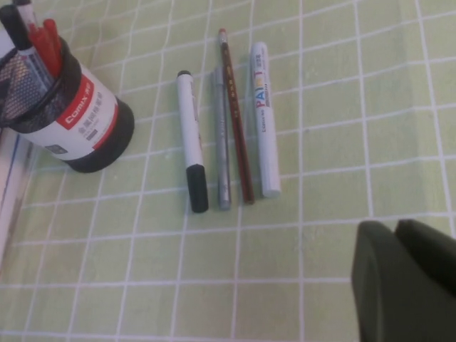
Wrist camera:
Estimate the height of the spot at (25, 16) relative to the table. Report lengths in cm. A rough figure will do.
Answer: ~14 centimetres
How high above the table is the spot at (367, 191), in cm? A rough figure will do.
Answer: ~0 centimetres
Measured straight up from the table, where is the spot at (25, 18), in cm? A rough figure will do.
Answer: ~14 centimetres
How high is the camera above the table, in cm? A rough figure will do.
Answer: ~29 centimetres
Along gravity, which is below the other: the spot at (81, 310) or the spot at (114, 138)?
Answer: The spot at (81, 310)
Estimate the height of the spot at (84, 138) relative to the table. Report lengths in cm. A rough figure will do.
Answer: ~5 centimetres
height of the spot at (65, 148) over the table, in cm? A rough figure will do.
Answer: ~5 centimetres
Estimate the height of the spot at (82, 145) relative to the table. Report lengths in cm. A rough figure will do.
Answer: ~5 centimetres
